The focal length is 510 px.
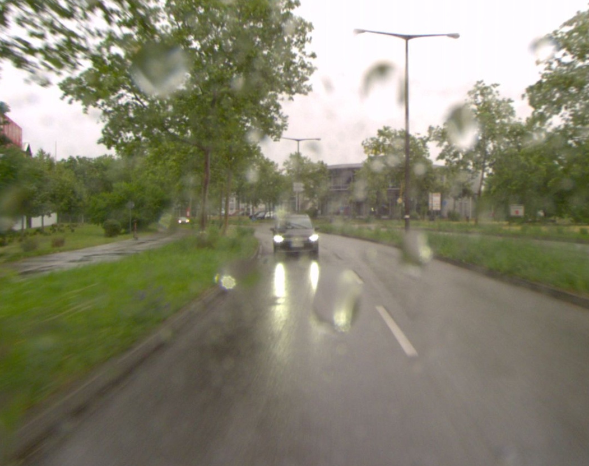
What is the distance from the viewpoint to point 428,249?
1801 centimetres

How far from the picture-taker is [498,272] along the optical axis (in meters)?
11.1

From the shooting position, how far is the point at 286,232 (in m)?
20.4

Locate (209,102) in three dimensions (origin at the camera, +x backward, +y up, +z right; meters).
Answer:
(-17.66, 4.43, -2.72)

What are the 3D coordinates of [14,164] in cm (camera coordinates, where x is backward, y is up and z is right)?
(-1874, 240, -942)

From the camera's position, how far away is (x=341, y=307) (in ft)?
29.8

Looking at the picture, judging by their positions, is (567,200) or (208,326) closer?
(208,326)

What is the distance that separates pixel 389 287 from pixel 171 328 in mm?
5317

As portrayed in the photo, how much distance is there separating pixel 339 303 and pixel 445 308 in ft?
6.58

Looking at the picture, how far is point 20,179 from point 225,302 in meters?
12.4

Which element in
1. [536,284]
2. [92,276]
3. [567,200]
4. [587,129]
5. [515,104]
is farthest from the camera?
[567,200]

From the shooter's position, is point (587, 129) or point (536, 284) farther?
point (587, 129)

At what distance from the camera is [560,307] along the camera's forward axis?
26.3 feet

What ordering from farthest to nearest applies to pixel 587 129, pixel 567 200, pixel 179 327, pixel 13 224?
pixel 567 200, pixel 587 129, pixel 13 224, pixel 179 327

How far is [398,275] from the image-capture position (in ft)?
44.3

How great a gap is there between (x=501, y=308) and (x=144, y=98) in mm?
7029

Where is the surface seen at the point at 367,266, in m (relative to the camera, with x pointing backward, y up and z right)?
(-15.92, -1.04, 2.42)

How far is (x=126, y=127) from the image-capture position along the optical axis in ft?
62.5

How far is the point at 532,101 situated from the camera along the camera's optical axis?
2145 cm

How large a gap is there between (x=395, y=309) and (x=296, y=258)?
11066 mm

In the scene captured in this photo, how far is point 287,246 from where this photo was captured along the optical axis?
65.4 feet

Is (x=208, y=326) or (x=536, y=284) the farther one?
(x=536, y=284)

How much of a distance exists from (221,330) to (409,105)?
18808 millimetres
